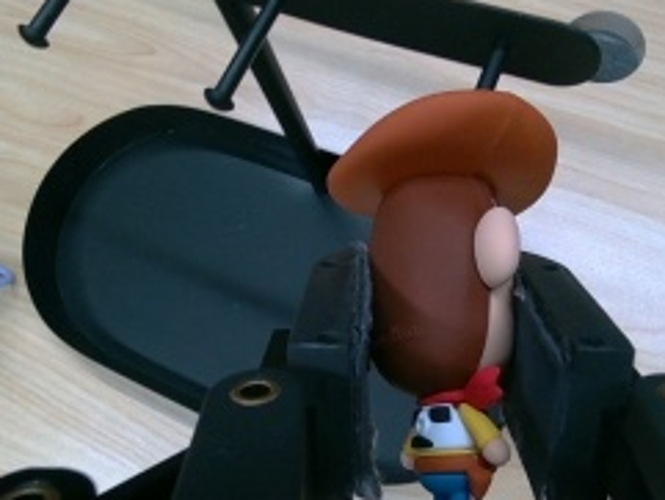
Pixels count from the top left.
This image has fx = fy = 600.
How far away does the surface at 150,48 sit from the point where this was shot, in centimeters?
41.9 centimeters
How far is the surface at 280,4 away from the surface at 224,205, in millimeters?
205 millimeters
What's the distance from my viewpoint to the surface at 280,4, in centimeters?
17.5 centimeters
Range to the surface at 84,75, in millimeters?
423 millimeters
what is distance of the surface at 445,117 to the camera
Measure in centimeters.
9.2 centimeters
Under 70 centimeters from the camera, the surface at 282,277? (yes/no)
yes
